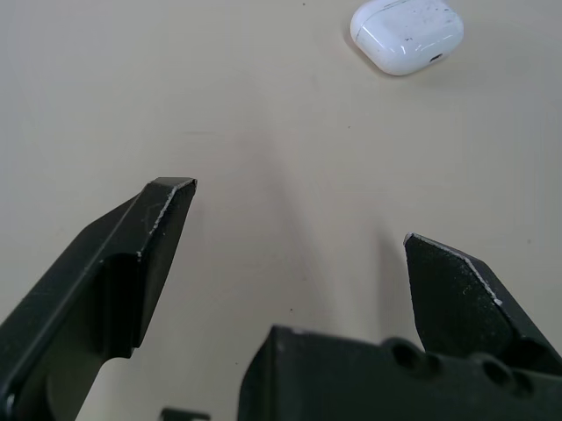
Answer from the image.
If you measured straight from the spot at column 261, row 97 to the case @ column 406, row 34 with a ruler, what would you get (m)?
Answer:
0.067 m
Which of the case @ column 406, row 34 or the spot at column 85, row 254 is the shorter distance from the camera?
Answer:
the spot at column 85, row 254
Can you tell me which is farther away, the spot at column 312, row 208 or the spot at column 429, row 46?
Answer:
the spot at column 429, row 46
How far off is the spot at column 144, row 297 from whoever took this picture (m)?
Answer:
0.064 m
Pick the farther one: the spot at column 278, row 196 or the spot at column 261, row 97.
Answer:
the spot at column 261, row 97
